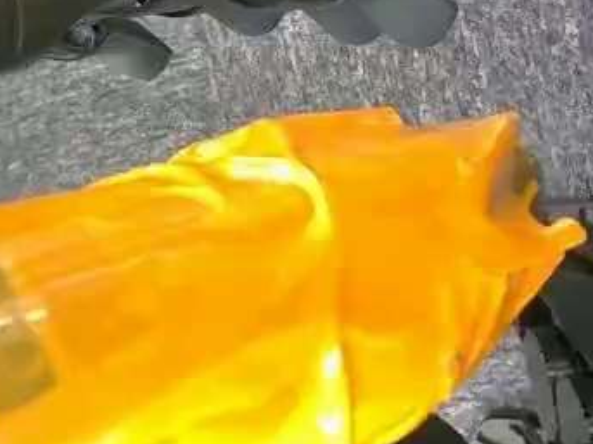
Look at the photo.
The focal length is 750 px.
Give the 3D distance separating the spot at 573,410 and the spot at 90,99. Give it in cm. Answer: About 64.8 centimeters.
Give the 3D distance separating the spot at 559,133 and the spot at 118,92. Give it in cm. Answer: About 46.0 centimeters.
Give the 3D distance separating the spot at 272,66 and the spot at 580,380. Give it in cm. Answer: About 46.7 centimeters.
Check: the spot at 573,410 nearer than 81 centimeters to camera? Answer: Yes.
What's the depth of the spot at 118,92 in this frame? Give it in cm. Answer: About 81.2 centimeters.
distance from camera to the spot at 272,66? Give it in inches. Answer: About 28.5 inches.
